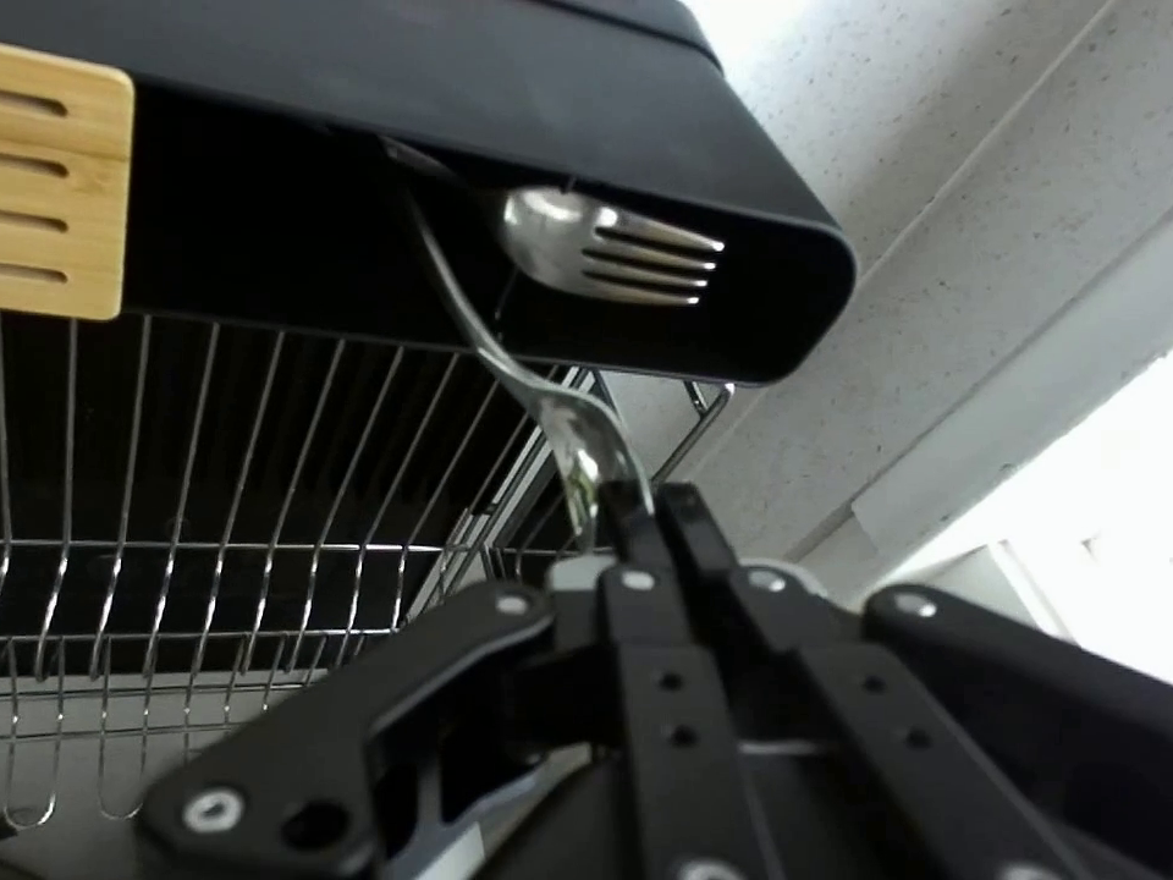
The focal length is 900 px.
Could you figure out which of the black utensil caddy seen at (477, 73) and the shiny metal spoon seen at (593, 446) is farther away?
the black utensil caddy
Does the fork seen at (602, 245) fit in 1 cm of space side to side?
no
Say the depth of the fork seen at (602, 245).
22.0 cm
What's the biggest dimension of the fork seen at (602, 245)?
5.9 cm
